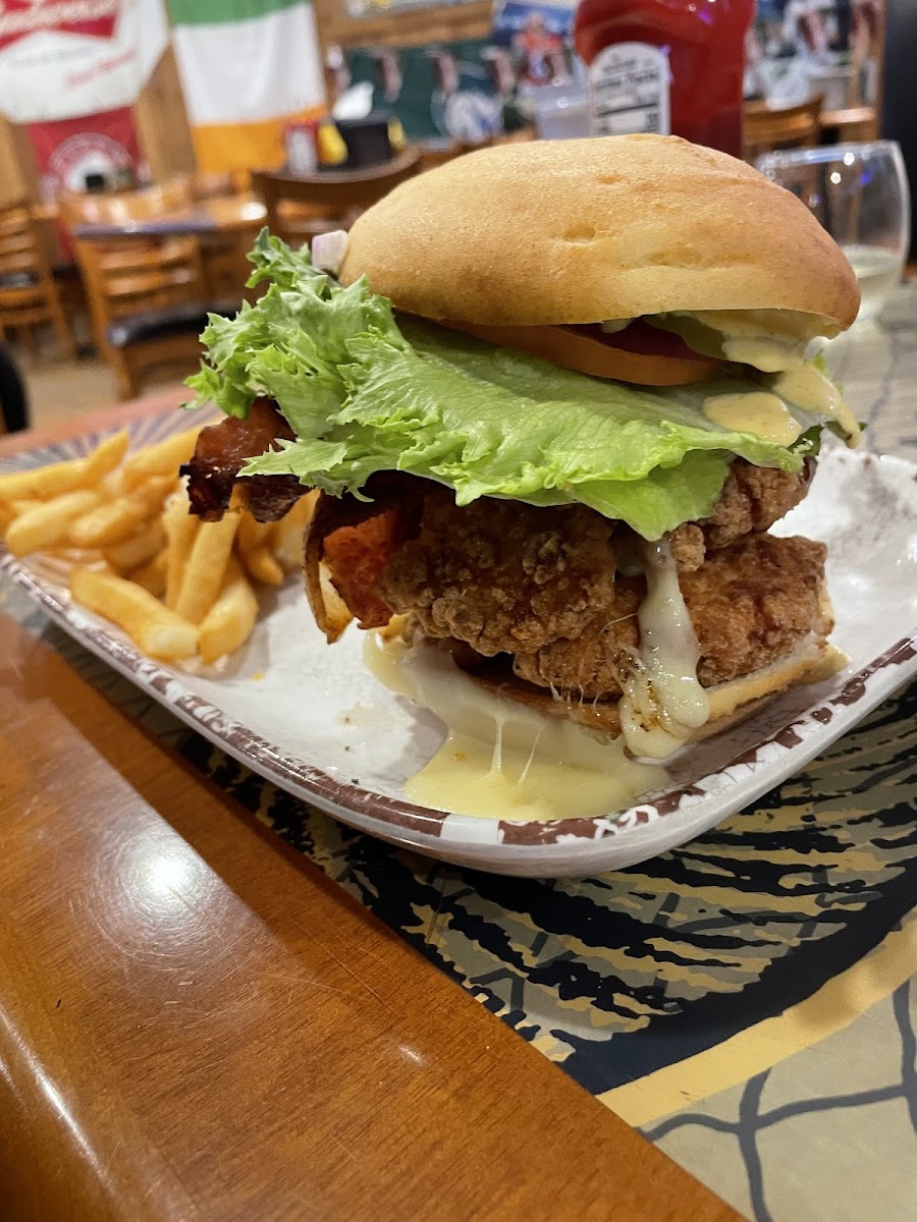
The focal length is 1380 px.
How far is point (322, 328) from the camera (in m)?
0.33
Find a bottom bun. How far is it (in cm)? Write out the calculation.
Position in the image: (720, 695)
Opposite edges: (430, 643), (842, 668)
Apparent size = √((842 - 430)² + (668 - 643)²) = 413 px
Physical size ≈ 9.5 cm
Depth = focal length × physical size / apparent size = 1380 × 9.5 / 413 = 31.7 cm
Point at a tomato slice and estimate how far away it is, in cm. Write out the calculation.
Position in the image: (605, 350)
Opposite edges: (441, 324), (715, 368)
Apparent size = √((715 - 441)² + (368 - 324)²) = 278 px
Physical size ≈ 6.3 cm
Depth = focal length × physical size / apparent size = 1380 × 6.3 / 278 = 31.3 cm
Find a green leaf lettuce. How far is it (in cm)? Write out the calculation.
Position in the image: (464, 407)
Opposite edges: (204, 338), (791, 470)
Apparent size = √((791 - 204)² + (470 - 338)²) = 602 px
Physical size ≈ 13.3 cm
Depth = focal length × physical size / apparent size = 1380 × 13.3 / 602 = 30.5 cm
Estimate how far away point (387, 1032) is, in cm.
25.8
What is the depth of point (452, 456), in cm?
28.9
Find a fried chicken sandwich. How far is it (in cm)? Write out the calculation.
Position in the image: (554, 424)
Opposite edges: (212, 322), (823, 546)
Apparent size = √((823 - 212)² + (546 - 322)²) = 651 px
Physical size ≈ 14.7 cm
Depth = focal length × physical size / apparent size = 1380 × 14.7 / 651 = 31.2 cm
